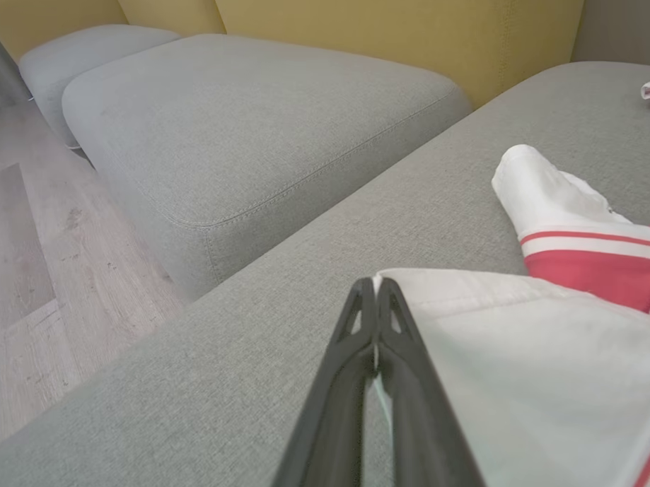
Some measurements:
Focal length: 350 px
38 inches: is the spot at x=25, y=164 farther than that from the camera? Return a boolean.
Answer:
true
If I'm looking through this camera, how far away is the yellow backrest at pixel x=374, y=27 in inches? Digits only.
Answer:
29.3
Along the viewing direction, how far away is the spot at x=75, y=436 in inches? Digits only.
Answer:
8.8
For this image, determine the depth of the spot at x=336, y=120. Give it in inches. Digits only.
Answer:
20.3
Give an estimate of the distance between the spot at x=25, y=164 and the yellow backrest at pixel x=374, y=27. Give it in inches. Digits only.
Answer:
67.1
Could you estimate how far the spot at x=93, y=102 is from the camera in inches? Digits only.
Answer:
33.5
